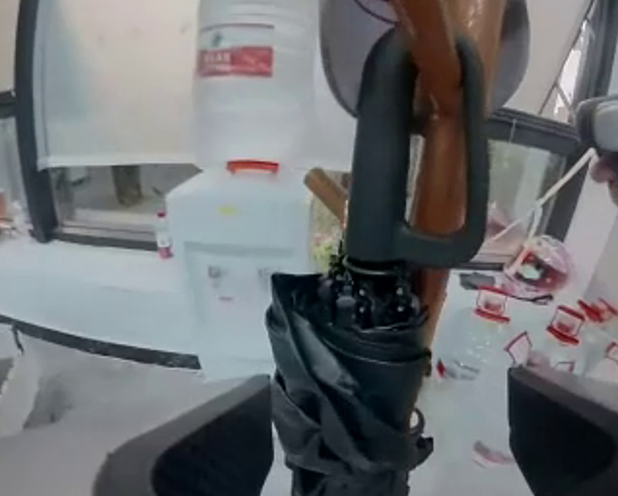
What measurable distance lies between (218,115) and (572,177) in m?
1.448

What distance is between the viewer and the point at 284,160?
632mm

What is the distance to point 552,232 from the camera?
3.655ft

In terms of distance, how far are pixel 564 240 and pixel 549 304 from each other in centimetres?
39.8

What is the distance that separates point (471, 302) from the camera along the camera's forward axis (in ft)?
3.317

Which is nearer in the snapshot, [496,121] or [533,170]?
[496,121]

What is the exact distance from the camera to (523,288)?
3.236ft

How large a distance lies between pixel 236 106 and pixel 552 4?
1399 mm

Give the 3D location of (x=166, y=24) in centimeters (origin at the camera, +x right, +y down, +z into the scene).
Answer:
(-58.9, -80.7, 94.3)

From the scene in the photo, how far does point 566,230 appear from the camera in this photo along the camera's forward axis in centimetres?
104.2

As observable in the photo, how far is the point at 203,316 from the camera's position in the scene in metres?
0.734

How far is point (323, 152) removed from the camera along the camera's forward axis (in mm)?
1142

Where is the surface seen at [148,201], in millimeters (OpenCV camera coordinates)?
(-759, -207, 1371)

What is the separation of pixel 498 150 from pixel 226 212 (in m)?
1.221

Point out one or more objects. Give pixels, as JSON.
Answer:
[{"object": "umbrella", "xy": [350, 403]}]

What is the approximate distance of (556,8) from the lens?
733 millimetres

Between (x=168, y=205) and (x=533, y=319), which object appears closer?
(x=168, y=205)
